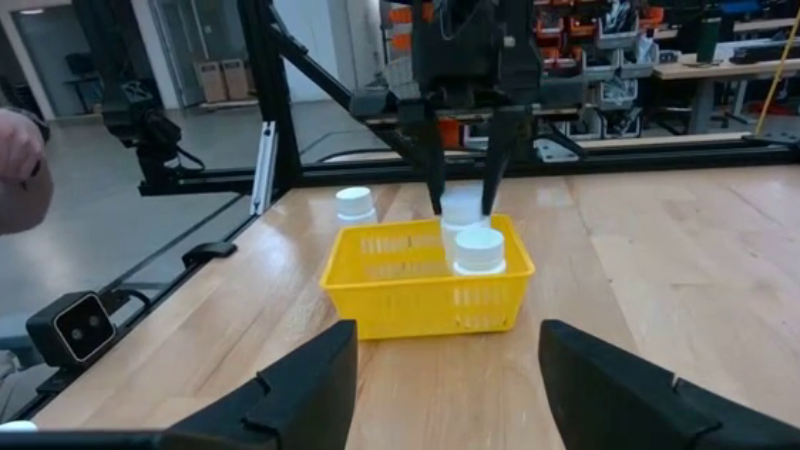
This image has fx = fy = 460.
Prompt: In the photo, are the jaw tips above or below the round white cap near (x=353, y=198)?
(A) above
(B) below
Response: B

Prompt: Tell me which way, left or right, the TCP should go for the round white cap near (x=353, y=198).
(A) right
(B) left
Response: B

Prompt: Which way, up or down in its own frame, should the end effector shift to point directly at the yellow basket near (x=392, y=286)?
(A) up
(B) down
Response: B

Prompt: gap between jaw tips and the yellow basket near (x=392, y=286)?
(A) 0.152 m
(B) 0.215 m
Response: B

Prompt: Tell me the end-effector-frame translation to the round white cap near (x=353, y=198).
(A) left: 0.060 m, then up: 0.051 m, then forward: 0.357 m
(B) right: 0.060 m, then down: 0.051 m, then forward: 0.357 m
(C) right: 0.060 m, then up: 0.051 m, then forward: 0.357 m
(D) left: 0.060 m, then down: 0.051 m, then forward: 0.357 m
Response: D

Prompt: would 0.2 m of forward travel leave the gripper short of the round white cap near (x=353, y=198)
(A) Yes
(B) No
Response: A

